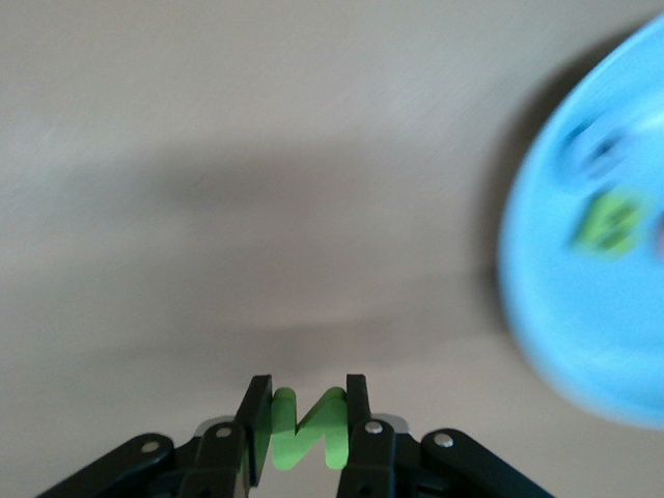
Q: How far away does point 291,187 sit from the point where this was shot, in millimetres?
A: The camera is 198 millimetres from point 291,187.
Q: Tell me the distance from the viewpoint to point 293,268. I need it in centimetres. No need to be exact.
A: Estimated at 21 centimetres.
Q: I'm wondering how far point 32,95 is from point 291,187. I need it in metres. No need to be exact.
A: I'd say 0.13 metres.
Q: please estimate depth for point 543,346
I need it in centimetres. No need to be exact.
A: Maybe 20 centimetres.
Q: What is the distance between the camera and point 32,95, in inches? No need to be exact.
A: Depth: 7 inches.
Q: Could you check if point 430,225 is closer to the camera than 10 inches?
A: Yes
